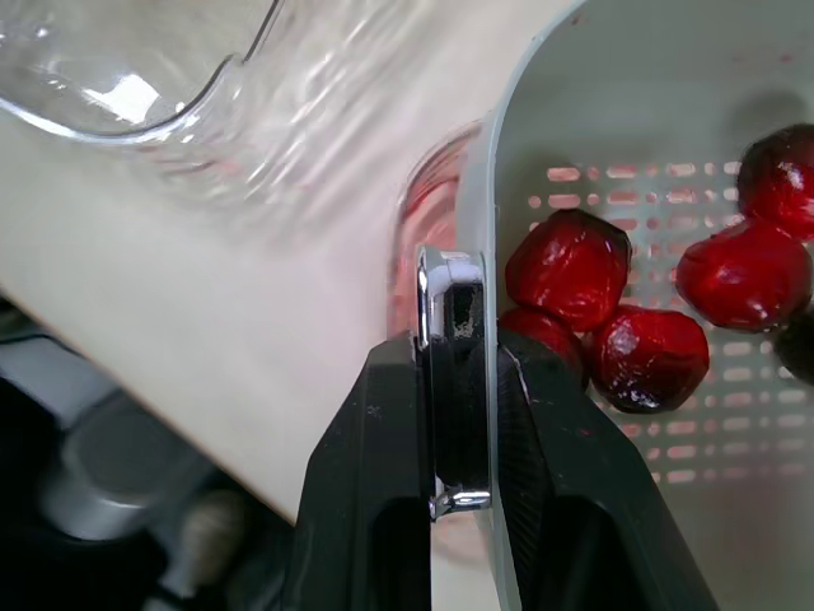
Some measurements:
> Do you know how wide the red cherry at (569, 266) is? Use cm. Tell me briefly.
The real width of the red cherry at (569, 266) is roughly 2.8cm.
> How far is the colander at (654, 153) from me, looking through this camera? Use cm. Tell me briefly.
The colander at (654, 153) has a depth from the camera of 13.6cm.
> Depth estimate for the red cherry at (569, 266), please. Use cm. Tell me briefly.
The red cherry at (569, 266) appears at a camera distance of 12.5cm.
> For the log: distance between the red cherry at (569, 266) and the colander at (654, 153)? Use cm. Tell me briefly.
Measured in 3D, the distance from the red cherry at (569, 266) to the colander at (654, 153) is 4.3cm.
